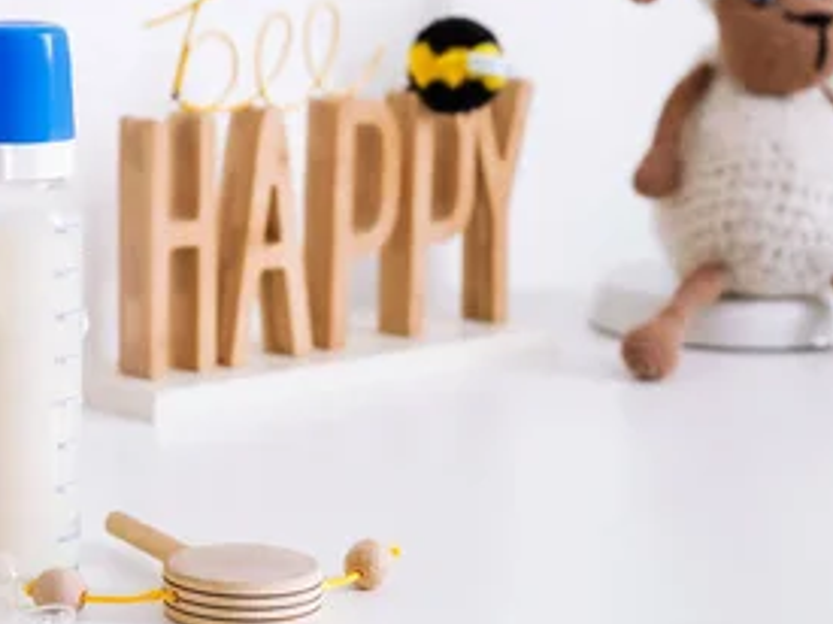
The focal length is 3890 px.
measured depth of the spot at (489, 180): 1.83 m
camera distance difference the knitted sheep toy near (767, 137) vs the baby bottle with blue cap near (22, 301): 0.41 m
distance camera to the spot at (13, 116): 1.40 m
